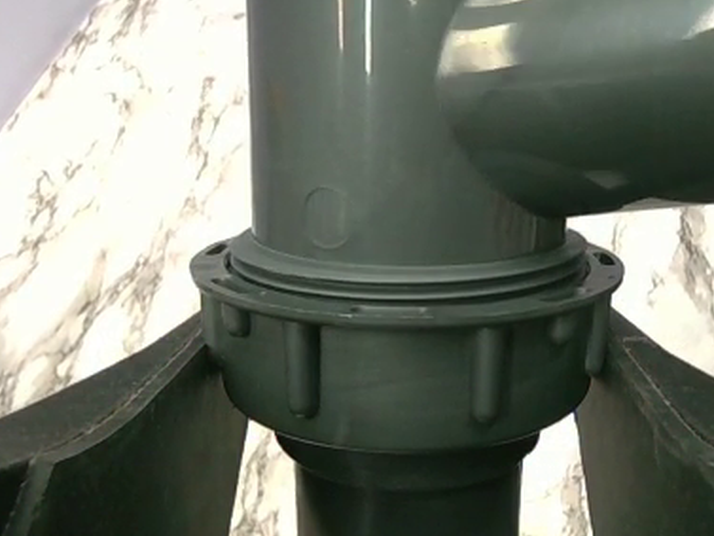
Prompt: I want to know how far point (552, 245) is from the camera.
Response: Approx. 4.1 inches

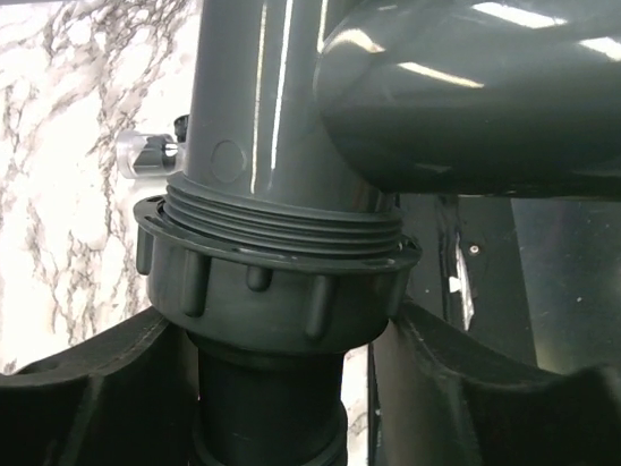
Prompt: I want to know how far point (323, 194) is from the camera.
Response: Approx. 3.5 inches

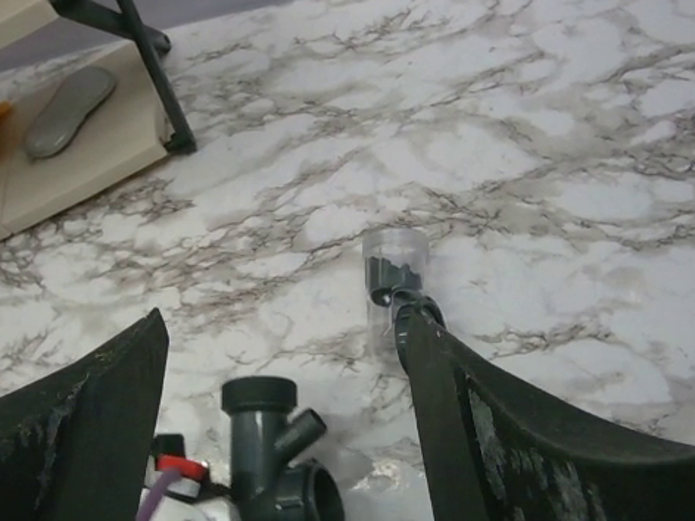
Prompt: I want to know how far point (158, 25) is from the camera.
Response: Approx. 33.2 inches

